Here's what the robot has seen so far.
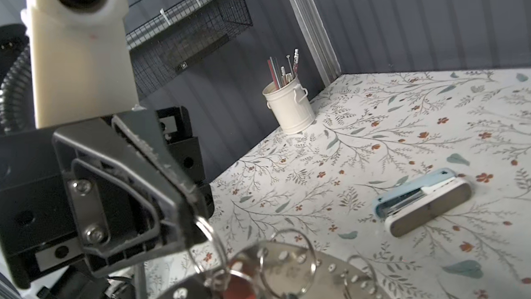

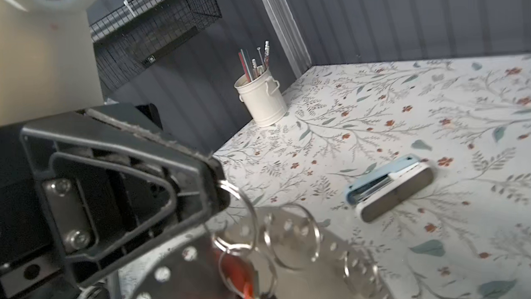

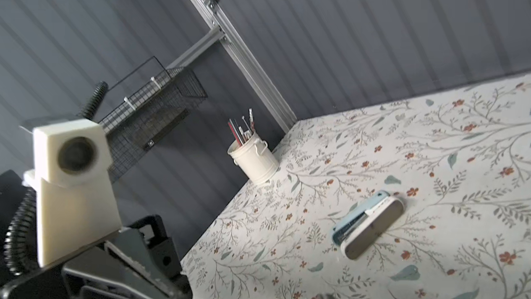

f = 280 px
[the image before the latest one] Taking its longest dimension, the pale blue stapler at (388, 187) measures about 10.1 centimetres.
